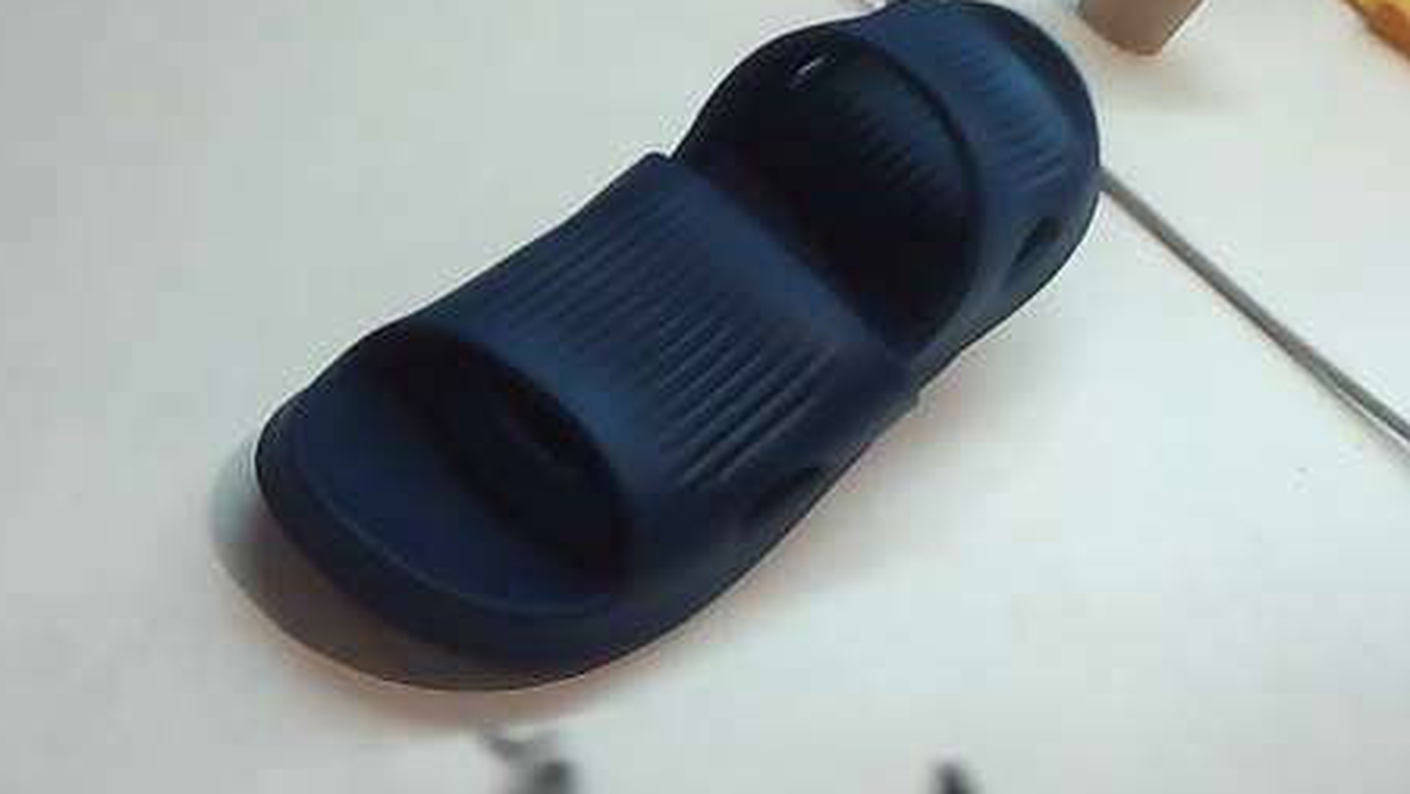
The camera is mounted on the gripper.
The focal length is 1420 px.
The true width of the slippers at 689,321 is 109 millimeters.
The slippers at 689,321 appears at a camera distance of 388 millimeters.
